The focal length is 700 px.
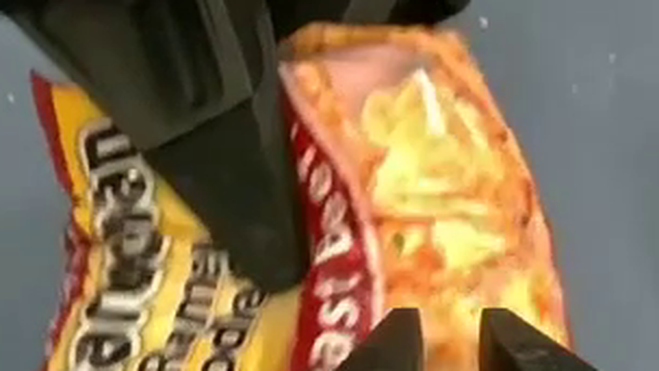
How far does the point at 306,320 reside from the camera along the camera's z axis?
0.414 ft

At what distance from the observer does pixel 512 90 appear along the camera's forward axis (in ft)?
0.750

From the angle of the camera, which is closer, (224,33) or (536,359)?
(536,359)

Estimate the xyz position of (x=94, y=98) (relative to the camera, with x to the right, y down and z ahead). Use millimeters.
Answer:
(-45, -17, 143)

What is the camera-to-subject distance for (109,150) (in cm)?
15.2

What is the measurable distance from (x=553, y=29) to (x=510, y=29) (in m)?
0.016

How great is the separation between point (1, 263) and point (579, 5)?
0.685ft

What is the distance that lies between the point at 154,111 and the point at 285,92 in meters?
0.025

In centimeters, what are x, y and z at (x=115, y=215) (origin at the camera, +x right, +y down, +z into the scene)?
(-4.3, 0.6, 14.9)

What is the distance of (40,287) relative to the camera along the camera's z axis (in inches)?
7.32

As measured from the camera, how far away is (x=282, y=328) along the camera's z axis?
134 millimetres

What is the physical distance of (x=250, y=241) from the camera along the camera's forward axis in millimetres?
137

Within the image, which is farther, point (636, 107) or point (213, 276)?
point (636, 107)

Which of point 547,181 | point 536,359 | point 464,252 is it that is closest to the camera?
point 536,359

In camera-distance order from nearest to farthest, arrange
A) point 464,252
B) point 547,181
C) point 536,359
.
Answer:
point 536,359 → point 464,252 → point 547,181

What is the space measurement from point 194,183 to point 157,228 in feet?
0.050

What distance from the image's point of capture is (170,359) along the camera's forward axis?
0.135 m

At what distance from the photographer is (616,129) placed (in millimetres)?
218

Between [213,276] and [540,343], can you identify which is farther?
[213,276]

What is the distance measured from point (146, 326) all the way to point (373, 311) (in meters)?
0.048

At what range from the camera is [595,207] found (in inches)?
7.84

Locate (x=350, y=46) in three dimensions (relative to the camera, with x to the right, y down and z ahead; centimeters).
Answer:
(0.5, -2.8, 14.6)

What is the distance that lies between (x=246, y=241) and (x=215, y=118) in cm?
2.4
